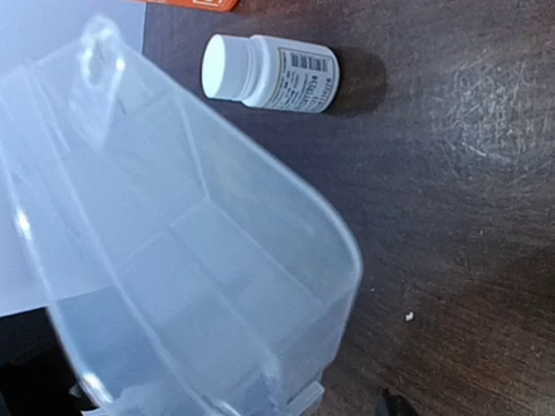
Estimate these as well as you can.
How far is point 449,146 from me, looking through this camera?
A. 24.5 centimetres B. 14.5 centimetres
B.
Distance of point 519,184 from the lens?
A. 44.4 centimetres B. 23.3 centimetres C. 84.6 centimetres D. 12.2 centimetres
D.
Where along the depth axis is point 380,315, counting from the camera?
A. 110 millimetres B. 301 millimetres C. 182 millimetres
C.
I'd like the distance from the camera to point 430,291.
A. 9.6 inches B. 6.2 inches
B.
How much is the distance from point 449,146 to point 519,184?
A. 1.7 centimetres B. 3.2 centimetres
B.
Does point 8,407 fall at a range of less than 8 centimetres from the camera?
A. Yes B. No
B.
